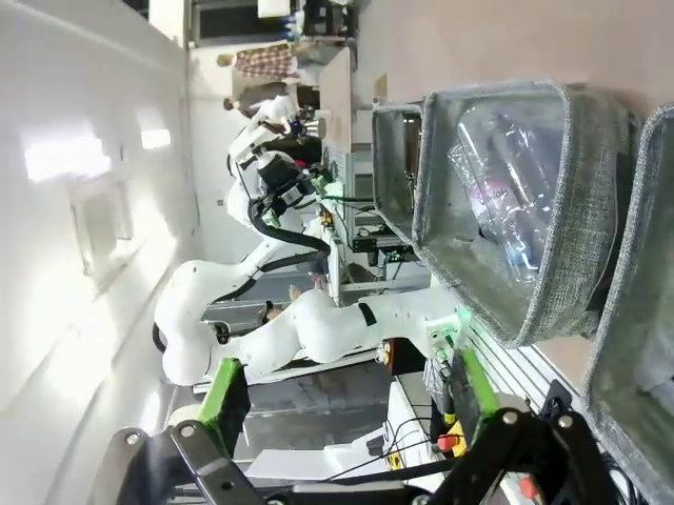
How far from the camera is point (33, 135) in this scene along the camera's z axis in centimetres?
165.0

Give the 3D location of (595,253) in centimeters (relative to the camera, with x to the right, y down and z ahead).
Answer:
(19.5, -0.6, 24.3)

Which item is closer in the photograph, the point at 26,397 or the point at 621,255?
the point at 621,255

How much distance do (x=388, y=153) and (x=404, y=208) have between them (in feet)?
0.408

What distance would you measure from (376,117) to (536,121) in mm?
455

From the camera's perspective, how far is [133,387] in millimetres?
2697

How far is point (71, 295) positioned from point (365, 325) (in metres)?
2.135

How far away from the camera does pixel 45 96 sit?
5.701 ft

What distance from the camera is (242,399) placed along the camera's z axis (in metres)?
0.129

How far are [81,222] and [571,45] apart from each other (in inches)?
110.82

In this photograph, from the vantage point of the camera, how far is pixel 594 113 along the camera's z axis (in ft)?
0.689

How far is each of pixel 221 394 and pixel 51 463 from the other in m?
2.351

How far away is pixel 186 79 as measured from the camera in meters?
4.786

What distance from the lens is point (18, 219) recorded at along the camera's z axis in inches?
61.08

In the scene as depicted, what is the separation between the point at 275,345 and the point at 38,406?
5.705ft

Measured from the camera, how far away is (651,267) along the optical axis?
201mm

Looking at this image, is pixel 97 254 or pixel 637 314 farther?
pixel 97 254

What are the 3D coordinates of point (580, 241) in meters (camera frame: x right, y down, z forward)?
(0.179, -0.014, 0.241)

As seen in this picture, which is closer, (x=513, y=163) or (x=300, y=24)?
(x=513, y=163)

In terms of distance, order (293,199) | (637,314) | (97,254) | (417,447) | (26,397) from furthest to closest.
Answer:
(97,254), (26,397), (417,447), (293,199), (637,314)

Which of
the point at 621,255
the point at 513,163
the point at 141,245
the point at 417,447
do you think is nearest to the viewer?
the point at 621,255

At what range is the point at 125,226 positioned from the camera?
290.8cm

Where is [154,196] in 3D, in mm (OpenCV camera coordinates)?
(-1920, -672, 3630)
